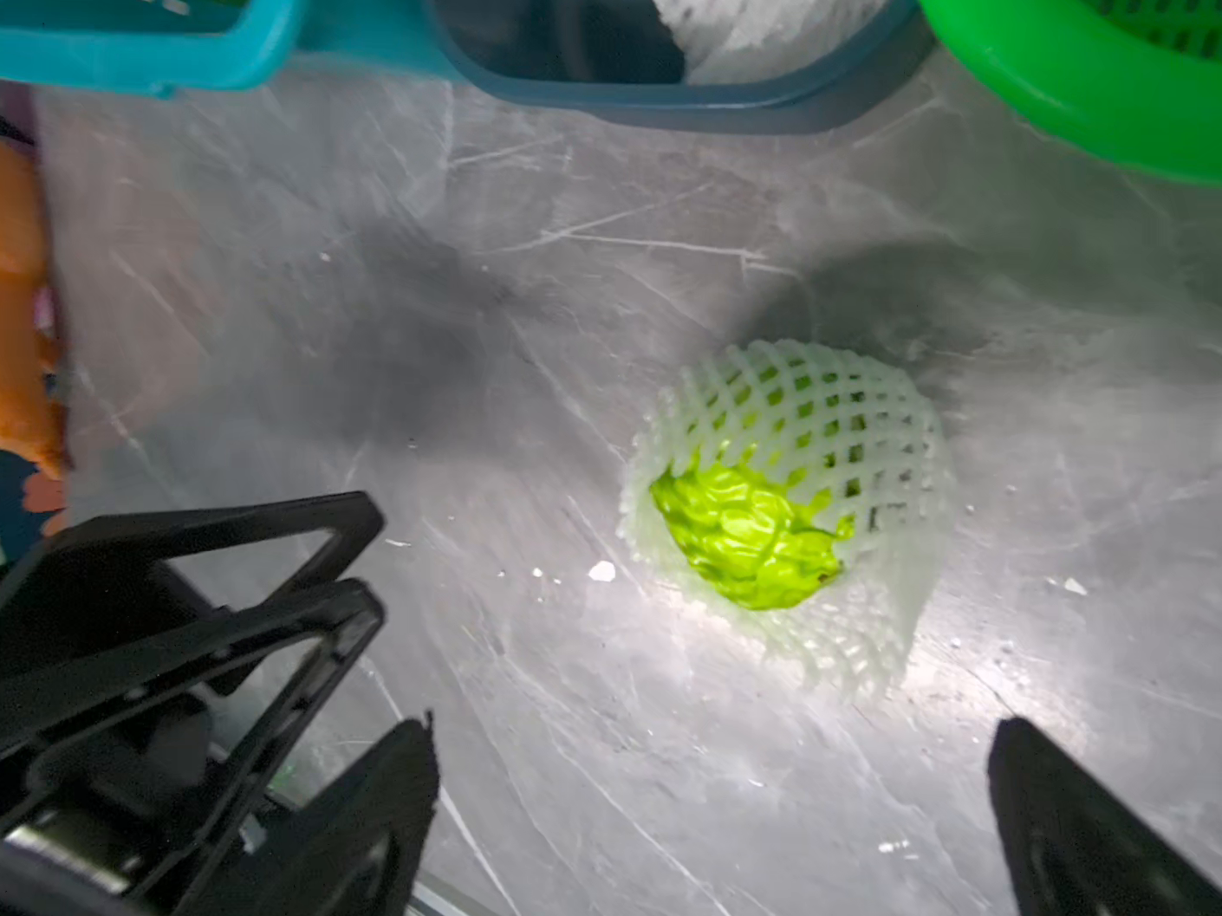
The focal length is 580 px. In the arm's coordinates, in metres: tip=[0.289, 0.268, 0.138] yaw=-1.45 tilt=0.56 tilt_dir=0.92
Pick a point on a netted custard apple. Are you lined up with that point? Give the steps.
Netted custard apple: pixel (746, 544)
Going straight down, the gripper lands at: (802, 604)
Error right in the picture ≈ -0.014 m
Error up in the picture ≈ 0.016 m
Picture right, in the arm's axes = (cos(yaw), sin(yaw)) = (cos(-1.45), sin(-1.45)) = (0.121, -0.993)
Picture up, in the arm's axes = (-sin(yaw), cos(yaw)) = (0.993, 0.121)
Move = error right * picture right + error up * picture up = -0.014 * (0.121, -0.993) + 0.016 * (0.993, 0.121) = (0.014, 0.016) m
Target = tip + move = (0.289, 0.268) + (0.014, 0.016) = (0.303, 0.284) m
Distance to move = sqrt(0.014^2 + 0.016^2) = 0.021 m
Lined up (within 0.02 m)? 0.021 >= 0.02, so no
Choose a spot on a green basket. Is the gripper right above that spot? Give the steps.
Green basket: pixel (1188, 120)
Going straight down, the gripper lands at: (802, 604)
Error right in the picture ≈ 0.066 m
Error up in the picture ≈ 0.094 m
Picture right, in the arm's axes = (cos(yaw), sin(yaw)) = (cos(-1.45), sin(-1.45)) = (0.121, -0.993)
Picture up, in the arm's axes = (-sin(yaw), cos(yaw)) = (0.993, 0.121)
Move = error right * picture right + error up * picture up = 0.066 * (0.121, -0.993) + 0.094 * (0.993, 0.121) = (0.101, -0.054) m
Target = tip + move = (0.289, 0.268) + (0.101, -0.054) = (0.390, 0.214) m
Distance to move = sqrt(0.101^2 + (-0.054)^2) = 0.115 m
Lined up (within 0.02 m)? 0.115 >= 0.02, so no
